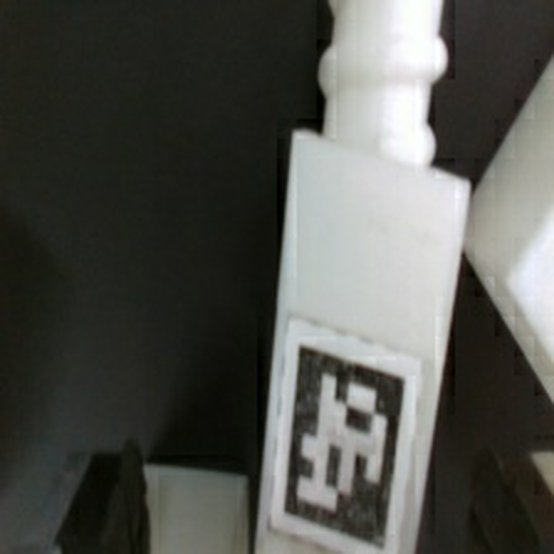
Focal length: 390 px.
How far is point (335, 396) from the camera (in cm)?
7.3
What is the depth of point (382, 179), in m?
0.068
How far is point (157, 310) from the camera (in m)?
0.107
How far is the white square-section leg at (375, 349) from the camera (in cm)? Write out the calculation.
Real size ≈ 3.0 cm
Endpoints: (275, 341), (443, 356)
Apparent size = sqrt((443 - 275)^2 + (356 - 341)^2) = 169 px
Depth = focal length * real size / apparent size = 390 * 3.0 / 169 = 6.9 cm
